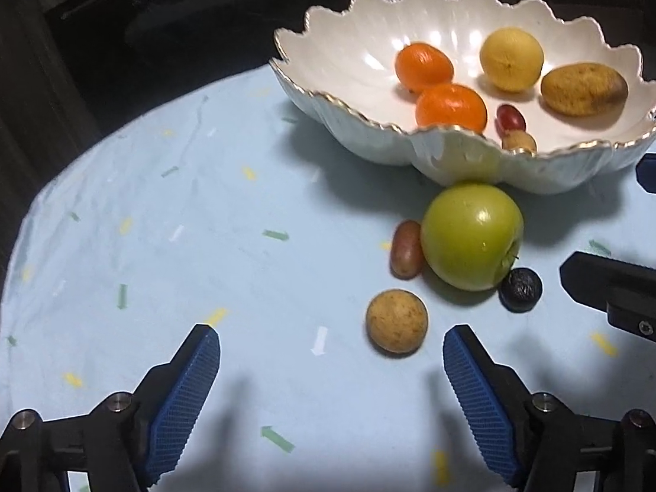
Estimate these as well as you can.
Q: distance camera the white scalloped bowl
A. 42.0 centimeters
B. 27.9 centimeters
C. 63.1 centimeters
A: B
Q: Judging by the image, how wide do you think the small round brown fruit near (396, 317) is?
A. 4.5 centimeters
B. 2.6 centimeters
C. 8.0 centimeters
A: B
Q: How far off is the small round brown fruit near (396, 317) from whoever took this picture?
A. 14.1 centimeters
B. 21.0 centimeters
A: A
